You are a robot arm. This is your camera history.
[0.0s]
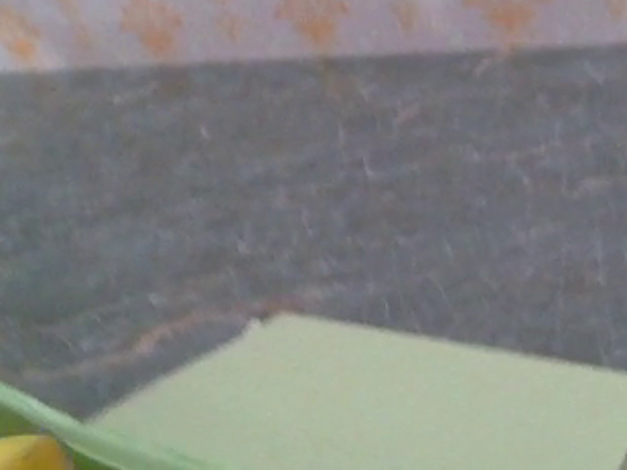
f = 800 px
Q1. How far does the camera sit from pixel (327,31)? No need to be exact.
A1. About 565 mm

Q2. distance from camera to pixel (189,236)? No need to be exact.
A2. About 439 mm

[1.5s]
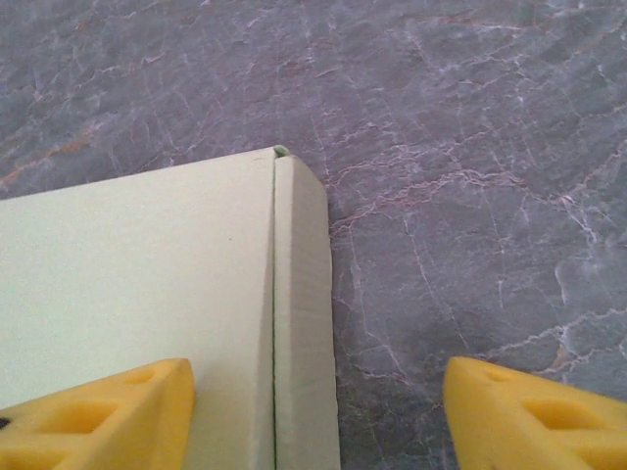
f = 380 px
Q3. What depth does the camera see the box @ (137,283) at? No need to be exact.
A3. About 115 mm

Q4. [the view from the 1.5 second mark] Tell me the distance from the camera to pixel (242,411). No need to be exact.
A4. About 91 mm

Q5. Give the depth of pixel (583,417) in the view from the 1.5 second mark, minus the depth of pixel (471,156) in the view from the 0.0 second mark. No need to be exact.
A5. -355 mm

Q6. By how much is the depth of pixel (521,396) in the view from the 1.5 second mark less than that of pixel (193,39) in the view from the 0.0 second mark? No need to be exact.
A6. 553 mm

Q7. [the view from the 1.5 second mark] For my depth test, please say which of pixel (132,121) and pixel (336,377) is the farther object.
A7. Pixel (132,121)

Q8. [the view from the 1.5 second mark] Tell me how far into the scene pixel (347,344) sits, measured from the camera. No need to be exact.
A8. About 139 mm

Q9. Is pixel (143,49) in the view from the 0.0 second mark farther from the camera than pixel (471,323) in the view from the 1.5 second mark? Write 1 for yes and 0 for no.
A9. 1

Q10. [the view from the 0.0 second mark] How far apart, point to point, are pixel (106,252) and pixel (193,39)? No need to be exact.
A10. About 237 mm

